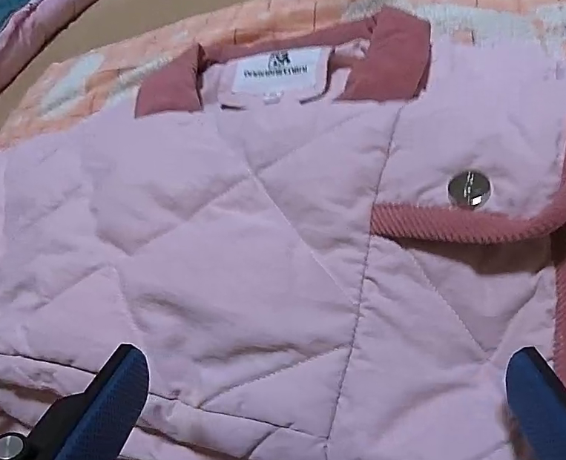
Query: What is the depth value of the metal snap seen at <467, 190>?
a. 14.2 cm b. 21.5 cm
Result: a
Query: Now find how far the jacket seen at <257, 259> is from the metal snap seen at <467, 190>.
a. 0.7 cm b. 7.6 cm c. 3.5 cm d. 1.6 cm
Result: b
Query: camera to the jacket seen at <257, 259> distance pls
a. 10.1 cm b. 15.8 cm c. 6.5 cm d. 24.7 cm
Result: b
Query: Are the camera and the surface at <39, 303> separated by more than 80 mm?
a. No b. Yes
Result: b
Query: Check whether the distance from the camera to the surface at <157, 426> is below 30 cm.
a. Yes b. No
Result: a
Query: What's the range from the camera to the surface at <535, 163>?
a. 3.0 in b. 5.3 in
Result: b
